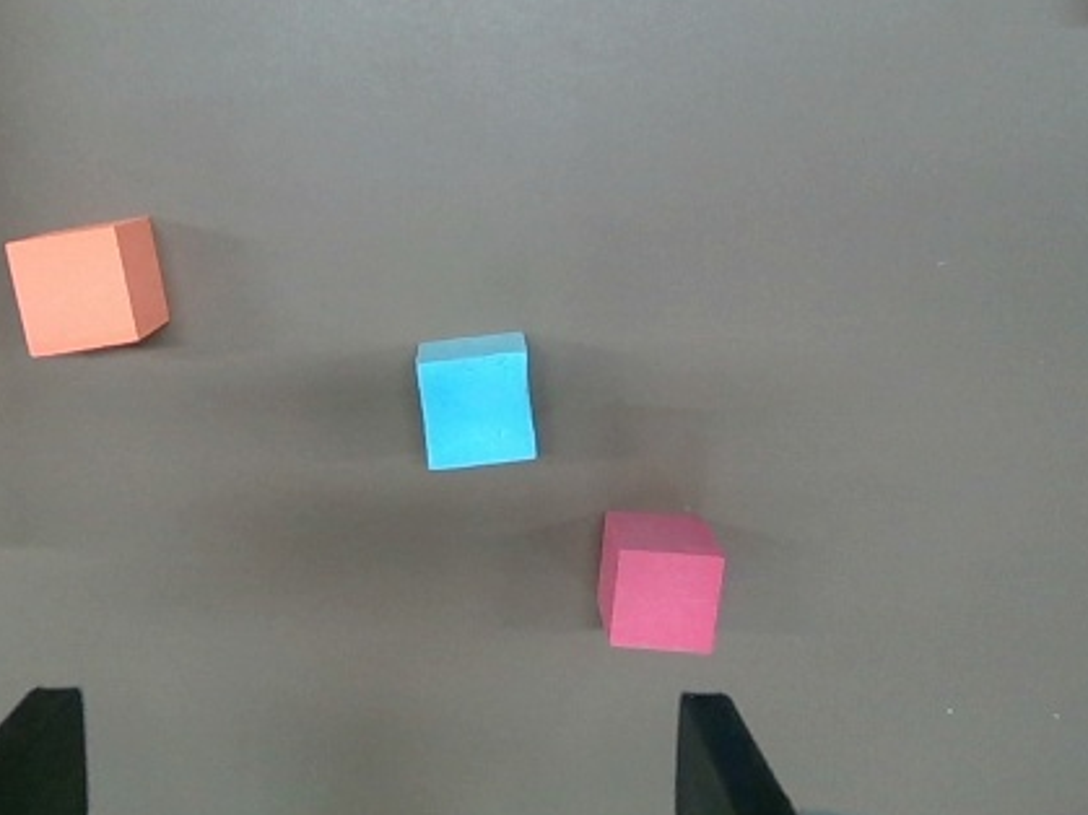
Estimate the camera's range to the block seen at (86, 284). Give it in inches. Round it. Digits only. 21
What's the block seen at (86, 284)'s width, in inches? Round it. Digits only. 3
